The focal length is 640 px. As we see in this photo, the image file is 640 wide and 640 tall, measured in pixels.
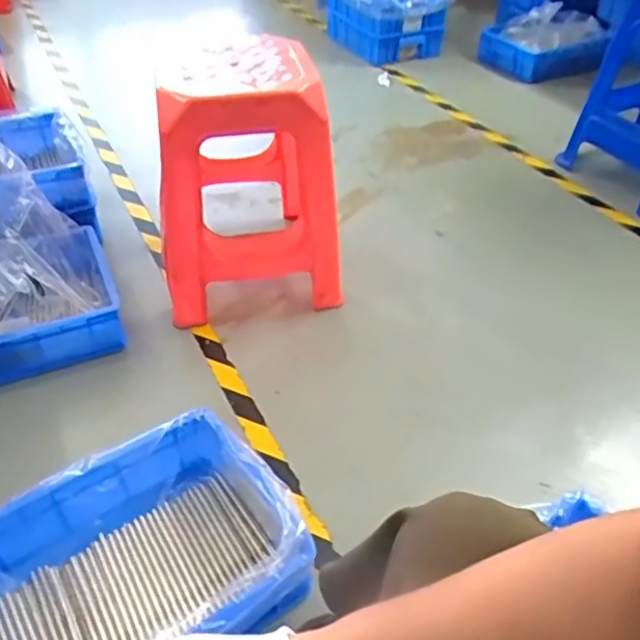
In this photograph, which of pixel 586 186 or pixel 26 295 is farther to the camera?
pixel 586 186

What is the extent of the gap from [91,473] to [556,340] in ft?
3.400

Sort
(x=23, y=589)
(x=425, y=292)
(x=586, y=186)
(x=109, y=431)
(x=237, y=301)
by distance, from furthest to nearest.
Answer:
(x=586, y=186) > (x=425, y=292) > (x=237, y=301) > (x=109, y=431) > (x=23, y=589)

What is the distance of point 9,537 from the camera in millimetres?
878

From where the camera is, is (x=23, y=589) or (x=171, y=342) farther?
(x=171, y=342)

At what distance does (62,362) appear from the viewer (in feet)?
4.074

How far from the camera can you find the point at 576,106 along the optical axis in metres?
2.571

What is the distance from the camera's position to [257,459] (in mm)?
911

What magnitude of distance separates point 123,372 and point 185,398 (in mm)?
144

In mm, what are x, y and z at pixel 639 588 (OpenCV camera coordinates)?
(164, 138, 330)

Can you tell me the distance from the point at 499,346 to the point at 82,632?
40.22 inches

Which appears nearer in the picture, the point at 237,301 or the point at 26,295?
the point at 26,295

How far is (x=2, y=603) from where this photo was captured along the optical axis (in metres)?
0.840

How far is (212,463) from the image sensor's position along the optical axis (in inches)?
39.75

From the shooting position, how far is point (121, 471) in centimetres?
95.3

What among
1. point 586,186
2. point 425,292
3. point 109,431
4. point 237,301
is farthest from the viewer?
point 586,186

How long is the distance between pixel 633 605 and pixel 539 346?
119.9 cm

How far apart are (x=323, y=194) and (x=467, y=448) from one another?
576 mm

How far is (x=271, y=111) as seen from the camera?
1.153 m

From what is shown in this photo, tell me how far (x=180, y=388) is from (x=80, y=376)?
0.196m

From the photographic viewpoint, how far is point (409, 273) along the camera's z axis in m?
1.538

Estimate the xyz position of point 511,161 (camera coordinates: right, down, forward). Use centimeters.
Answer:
(56.8, -46.9, 190.2)

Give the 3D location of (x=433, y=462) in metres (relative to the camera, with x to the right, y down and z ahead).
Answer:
(0.205, 0.258, 1.160)
